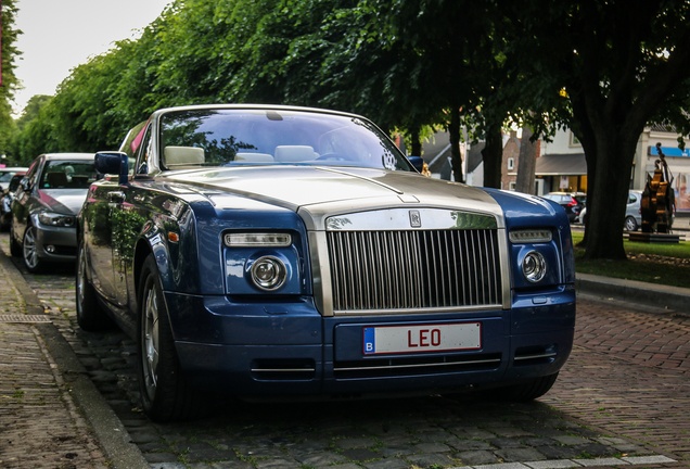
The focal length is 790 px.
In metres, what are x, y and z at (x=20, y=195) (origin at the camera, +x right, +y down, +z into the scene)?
(-5.30, -0.63, 12.90)

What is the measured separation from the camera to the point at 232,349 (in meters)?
3.43

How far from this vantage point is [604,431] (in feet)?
13.2

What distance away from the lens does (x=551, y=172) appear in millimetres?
50938

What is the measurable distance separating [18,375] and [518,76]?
36.6 feet

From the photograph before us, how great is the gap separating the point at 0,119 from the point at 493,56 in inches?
1417

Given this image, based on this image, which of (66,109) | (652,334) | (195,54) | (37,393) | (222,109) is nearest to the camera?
(37,393)

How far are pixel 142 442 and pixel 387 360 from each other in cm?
120

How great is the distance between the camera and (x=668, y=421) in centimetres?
431

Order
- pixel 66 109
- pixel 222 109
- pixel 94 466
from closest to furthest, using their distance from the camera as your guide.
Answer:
pixel 94 466 < pixel 222 109 < pixel 66 109

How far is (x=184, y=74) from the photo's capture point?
2527cm

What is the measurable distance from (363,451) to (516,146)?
6898cm

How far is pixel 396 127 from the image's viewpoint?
71.4 ft

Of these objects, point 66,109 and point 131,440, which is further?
point 66,109

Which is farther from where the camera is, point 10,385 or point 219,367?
point 10,385

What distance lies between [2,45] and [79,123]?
639 centimetres

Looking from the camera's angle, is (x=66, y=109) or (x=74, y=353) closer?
(x=74, y=353)

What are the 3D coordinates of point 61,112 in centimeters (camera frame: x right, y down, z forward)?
(-1595, -686, 4447)

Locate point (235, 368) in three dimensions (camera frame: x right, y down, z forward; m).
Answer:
(-0.48, 0.59, 3.46)

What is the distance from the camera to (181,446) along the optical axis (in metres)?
3.58

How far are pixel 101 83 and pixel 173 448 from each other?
3760 centimetres

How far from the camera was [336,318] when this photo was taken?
3.46 m

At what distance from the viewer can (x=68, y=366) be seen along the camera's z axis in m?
5.13
